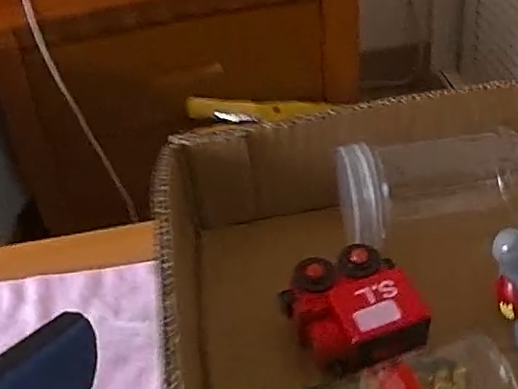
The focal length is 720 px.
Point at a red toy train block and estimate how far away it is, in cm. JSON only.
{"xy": [357, 310], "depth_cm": 28.8}
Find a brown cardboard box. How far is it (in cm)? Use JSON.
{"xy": [245, 202], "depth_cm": 36.0}
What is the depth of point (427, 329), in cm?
29.2
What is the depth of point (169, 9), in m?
0.81
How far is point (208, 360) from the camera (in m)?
0.30
